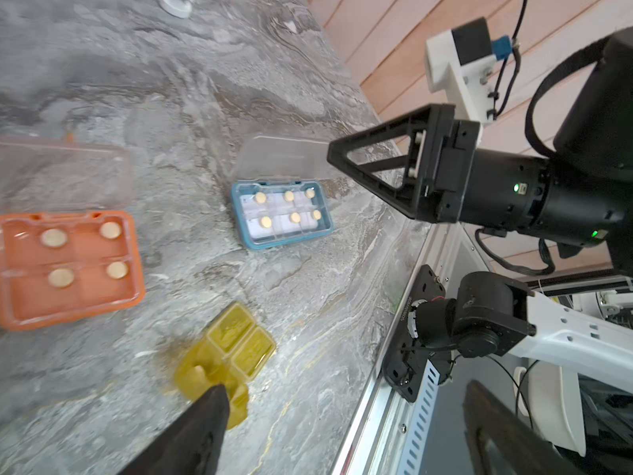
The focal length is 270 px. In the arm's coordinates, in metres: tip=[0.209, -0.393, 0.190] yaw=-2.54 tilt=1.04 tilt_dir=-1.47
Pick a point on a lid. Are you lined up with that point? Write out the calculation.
Lid: at (31, 175)
Going straight down, the gripper lands at: (218, 376)
Error right in the image ≈ -0.137 m
Error up in the image ≈ 0.121 m
Image right, in the arm's axes = (cos(yaw), sin(yaw)) = (cos(-2.54), sin(-2.54)) = (-0.824, -0.566)
Image up, in the arm's axes = (-sin(yaw), cos(yaw)) = (0.566, -0.824)
Move = error right * image right + error up * image up = -0.137 * (-0.824, -0.566) + 0.121 * (0.566, -0.824) = (0.181, -0.022) m
Goal = tip + move = (0.209, -0.393) + (0.181, -0.022) = (0.390, -0.415) m
Distance to move = sqrt(0.181^2 + (-0.022)^2) = 0.182 m
Lined up (within 0.02 m)? 0.182 >= 0.02, so no
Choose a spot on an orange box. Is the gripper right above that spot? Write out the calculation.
Orange box: at (33, 304)
Going straight down, the gripper lands at: (218, 376)
Error right in the image ≈ -0.110 m
Error up in the image ≈ 0.041 m
Image right, in the arm's axes = (cos(yaw), sin(yaw)) = (cos(-2.54), sin(-2.54)) = (-0.824, -0.566)
Image up, in the arm's axes = (-sin(yaw), cos(yaw)) = (0.566, -0.824)
Move = error right * image right + error up * image up = -0.110 * (-0.824, -0.566) + 0.041 * (0.566, -0.824) = (0.114, 0.028) m
Goal = tip + move = (0.209, -0.393) + (0.114, 0.028) = (0.323, -0.365) m
Distance to move = sqrt(0.114^2 + 0.028^2) = 0.117 m
Lined up (within 0.02 m)? 0.117 >= 0.02, so no
